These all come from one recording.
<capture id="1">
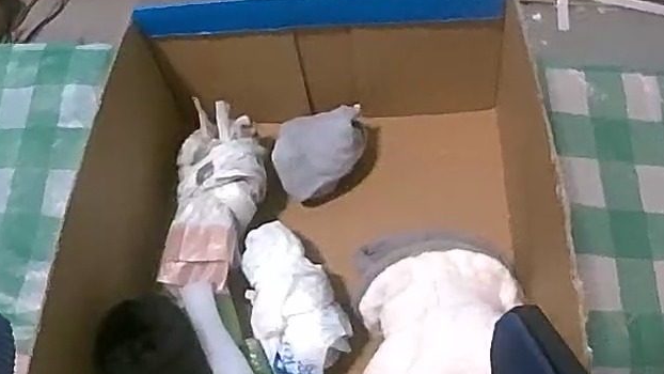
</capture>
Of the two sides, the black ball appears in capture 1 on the left.
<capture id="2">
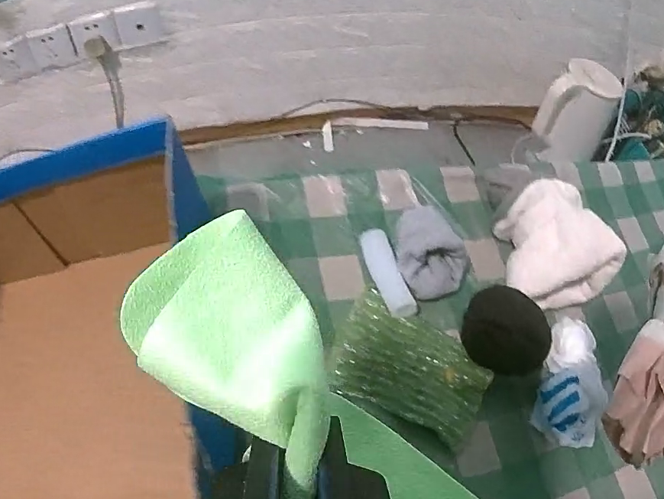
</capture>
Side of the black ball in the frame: right.
